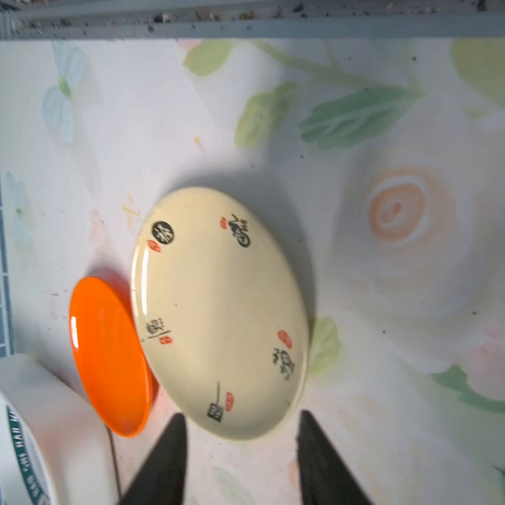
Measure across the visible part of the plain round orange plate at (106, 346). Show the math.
Actual size ~ 15.0 cm
Opposite edges: (81, 280), (137, 433)
Size in pixels = sqrt((137 - 81)**2 + (433 - 280)**2) = 163 px
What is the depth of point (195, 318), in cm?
21.3
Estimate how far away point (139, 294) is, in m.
0.22
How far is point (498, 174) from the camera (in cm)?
9.9
